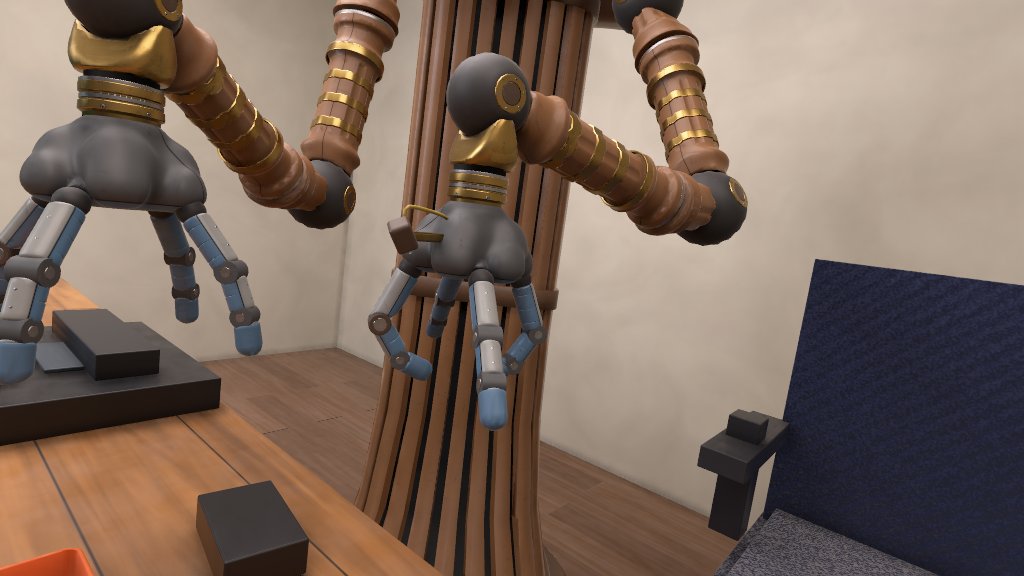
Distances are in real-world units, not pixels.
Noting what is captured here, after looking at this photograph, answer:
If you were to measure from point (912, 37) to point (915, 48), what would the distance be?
3.9cm

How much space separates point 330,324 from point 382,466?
289.9 centimetres

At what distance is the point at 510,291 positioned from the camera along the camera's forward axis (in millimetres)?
1096

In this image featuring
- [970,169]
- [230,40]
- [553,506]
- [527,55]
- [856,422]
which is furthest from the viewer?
[230,40]

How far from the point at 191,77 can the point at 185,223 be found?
147mm

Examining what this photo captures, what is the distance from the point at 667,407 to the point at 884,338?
142.6cm

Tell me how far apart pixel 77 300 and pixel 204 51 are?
105.7 centimetres

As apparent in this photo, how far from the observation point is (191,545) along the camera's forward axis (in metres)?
0.448

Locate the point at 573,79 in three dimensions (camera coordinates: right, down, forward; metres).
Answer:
(0.126, -0.428, 1.068)

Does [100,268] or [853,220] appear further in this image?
[100,268]

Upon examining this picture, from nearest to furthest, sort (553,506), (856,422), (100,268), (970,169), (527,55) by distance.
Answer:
(856,422)
(527,55)
(970,169)
(553,506)
(100,268)

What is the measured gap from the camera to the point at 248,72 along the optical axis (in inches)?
120.90

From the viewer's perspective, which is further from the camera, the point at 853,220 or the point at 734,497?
the point at 853,220

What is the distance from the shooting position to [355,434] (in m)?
2.446

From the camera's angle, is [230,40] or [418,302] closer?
[418,302]

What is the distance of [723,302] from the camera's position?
207.5 cm

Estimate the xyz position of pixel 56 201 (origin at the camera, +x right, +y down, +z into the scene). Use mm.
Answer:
(-335, -64, 383)

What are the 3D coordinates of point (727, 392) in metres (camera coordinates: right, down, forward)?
(0.857, 0.415, 2.068)

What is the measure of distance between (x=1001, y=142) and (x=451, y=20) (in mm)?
1670

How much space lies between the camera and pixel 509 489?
43.28 inches

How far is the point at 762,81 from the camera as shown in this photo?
1.977 m

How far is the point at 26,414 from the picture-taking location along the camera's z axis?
57.2 cm

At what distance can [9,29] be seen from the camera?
2302 mm
